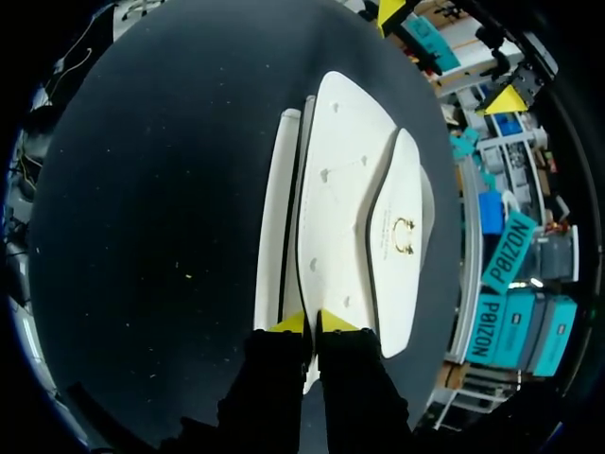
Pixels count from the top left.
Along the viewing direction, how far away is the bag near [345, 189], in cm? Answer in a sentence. The bag near [345, 189] lies at roughly 11.5 centimetres from the camera.
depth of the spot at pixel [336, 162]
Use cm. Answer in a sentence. The spot at pixel [336, 162] is at a depth of 11.1 centimetres.
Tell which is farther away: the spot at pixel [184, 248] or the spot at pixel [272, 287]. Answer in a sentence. As for the spot at pixel [184, 248] and the spot at pixel [272, 287], the farther away is the spot at pixel [272, 287].
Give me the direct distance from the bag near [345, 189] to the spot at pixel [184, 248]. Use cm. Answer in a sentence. As the crow flies, the bag near [345, 189] to the spot at pixel [184, 248] is 10.5 centimetres.
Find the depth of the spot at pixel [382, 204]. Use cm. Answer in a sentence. In this image, the depth of the spot at pixel [382, 204] is roughly 12.8 centimetres.
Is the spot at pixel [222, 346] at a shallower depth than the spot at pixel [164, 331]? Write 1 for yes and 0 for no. 0
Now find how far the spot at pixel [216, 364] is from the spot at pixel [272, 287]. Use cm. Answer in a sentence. From the spot at pixel [272, 287] to the spot at pixel [216, 364] it is 7.4 centimetres.
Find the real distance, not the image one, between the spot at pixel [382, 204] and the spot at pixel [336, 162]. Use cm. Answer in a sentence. The spot at pixel [382, 204] and the spot at pixel [336, 162] sit about 4.4 centimetres from each other.
